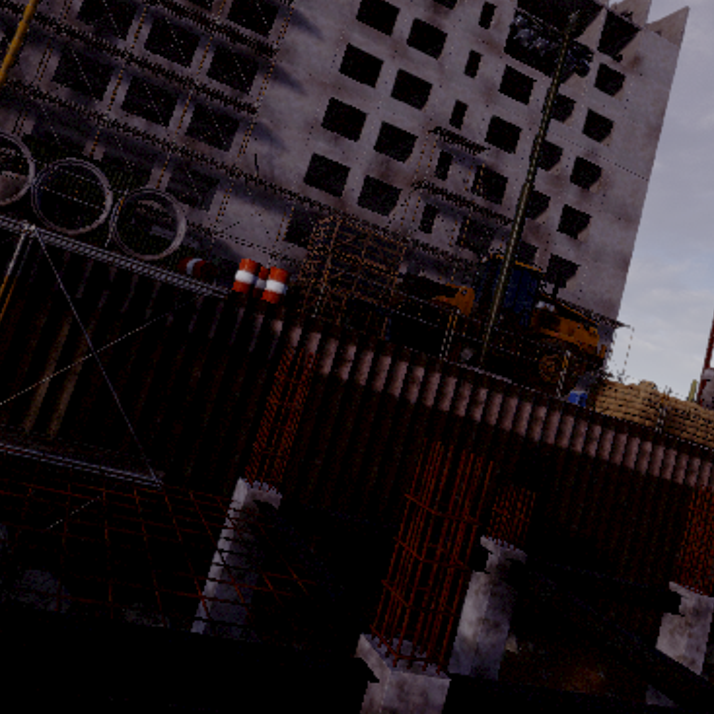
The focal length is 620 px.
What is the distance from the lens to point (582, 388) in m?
49.6

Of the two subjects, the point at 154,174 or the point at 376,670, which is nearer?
the point at 376,670

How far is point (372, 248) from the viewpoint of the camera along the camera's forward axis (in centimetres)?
1654

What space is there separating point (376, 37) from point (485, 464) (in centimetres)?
3329

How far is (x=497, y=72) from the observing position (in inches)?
1732

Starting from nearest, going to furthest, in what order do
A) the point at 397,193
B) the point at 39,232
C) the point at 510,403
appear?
1. the point at 39,232
2. the point at 510,403
3. the point at 397,193

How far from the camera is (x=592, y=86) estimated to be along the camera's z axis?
47.5 m

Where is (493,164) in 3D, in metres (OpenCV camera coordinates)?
(9.88, -14.14, 44.59)

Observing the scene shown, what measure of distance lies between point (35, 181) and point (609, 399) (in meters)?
18.8

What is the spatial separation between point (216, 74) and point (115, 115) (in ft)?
34.9

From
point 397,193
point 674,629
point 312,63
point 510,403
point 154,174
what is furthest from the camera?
point 397,193

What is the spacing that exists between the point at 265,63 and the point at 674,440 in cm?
3108

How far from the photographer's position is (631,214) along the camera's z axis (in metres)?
50.1

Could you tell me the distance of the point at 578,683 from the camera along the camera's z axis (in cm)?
1660

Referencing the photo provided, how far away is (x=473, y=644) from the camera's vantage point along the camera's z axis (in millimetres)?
12367

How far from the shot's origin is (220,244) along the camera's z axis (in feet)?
122

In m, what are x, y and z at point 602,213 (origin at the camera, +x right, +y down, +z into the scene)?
(19.01, -11.43, 48.96)

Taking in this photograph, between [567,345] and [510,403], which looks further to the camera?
[567,345]

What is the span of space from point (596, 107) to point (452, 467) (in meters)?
41.3

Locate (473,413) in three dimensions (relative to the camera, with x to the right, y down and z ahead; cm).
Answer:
(304, 138, 1726)

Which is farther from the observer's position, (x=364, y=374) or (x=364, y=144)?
(x=364, y=144)

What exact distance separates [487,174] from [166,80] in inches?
976

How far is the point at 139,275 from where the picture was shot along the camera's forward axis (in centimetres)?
1332
